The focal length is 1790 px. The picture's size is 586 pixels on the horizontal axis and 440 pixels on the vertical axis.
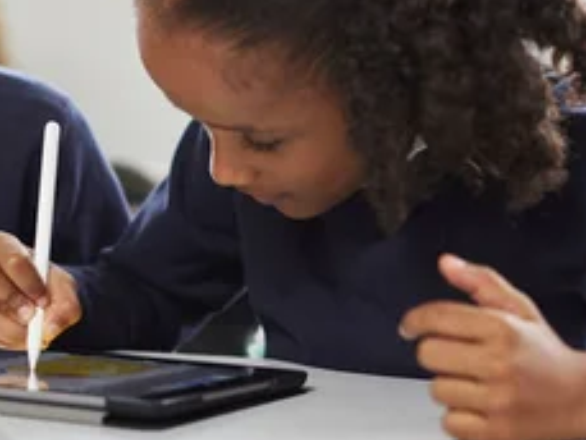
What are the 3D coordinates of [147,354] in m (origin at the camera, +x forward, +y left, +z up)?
(1.46, 0.12, -0.11)

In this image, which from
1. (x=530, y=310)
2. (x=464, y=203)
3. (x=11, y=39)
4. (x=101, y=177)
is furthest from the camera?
(x=11, y=39)

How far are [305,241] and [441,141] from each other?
11.3 inches

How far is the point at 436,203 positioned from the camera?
1375 mm

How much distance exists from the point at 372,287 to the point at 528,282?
0.43 ft

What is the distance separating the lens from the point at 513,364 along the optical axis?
41.0 inches

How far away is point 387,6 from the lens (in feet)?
3.87

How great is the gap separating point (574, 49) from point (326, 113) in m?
0.17

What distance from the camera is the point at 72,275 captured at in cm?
154

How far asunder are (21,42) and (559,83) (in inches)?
129

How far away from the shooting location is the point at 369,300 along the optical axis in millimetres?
1413

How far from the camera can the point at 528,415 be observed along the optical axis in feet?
3.39

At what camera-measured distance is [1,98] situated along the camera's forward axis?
173 centimetres

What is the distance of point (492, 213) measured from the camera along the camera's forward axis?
1346 mm

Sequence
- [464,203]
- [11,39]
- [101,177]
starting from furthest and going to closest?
[11,39] → [101,177] → [464,203]

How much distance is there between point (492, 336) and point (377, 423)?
126 millimetres

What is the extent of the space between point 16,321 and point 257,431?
35 cm

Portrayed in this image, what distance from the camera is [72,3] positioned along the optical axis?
4.40 m

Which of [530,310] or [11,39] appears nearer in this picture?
[530,310]

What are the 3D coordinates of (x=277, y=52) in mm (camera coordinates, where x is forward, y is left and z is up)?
(1206, 11, 112)

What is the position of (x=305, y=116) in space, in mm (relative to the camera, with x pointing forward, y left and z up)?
(1225, -8, 70)

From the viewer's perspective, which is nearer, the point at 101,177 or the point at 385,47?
the point at 385,47

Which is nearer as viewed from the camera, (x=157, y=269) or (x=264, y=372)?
(x=264, y=372)
